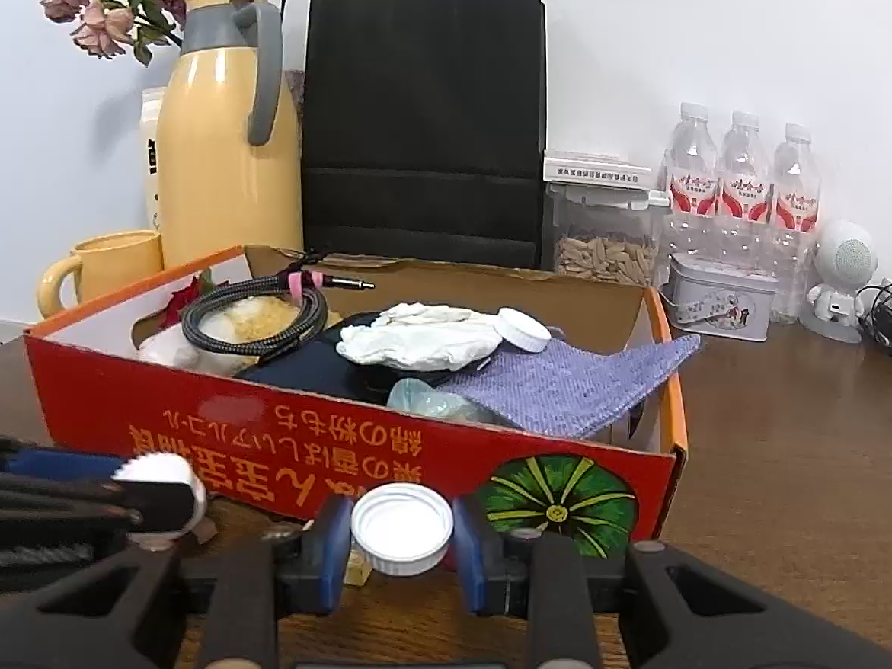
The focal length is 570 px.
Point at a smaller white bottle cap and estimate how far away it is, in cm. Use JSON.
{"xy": [403, 530], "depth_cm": 14.3}
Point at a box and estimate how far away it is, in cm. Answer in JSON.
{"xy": [112, 374], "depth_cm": 24.4}
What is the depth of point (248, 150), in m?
0.449
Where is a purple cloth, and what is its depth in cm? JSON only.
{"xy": [569, 385], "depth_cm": 24.4}
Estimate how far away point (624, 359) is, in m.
0.256
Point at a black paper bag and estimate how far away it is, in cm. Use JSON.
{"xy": [424, 115], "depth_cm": 52.7}
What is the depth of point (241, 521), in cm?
24.3
